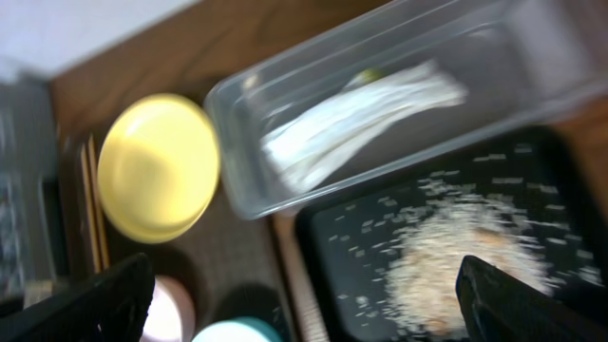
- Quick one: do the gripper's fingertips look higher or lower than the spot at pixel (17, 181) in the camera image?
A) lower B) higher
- A
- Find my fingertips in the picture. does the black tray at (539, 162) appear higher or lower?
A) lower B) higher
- B
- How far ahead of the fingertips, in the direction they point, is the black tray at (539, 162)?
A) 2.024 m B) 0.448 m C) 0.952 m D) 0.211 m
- D
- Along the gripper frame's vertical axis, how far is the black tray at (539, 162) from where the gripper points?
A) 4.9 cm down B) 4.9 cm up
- A
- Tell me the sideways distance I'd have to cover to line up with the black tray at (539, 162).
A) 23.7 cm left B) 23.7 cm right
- B
